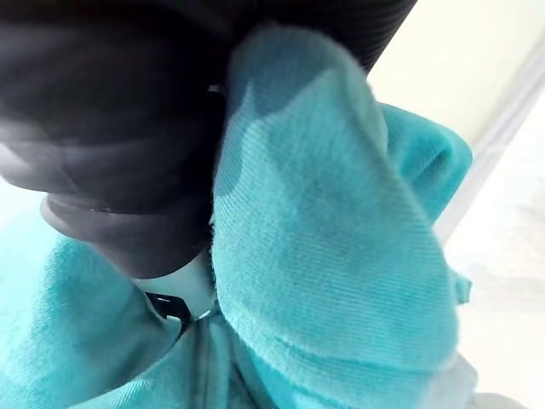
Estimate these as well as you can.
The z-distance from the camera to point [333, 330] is 71 millimeters.
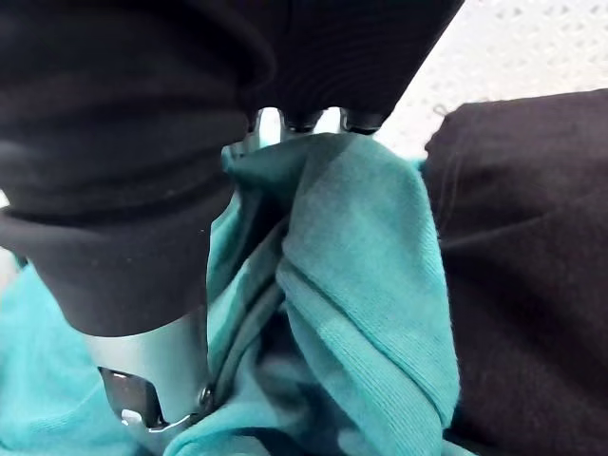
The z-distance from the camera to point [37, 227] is 44 millimeters.
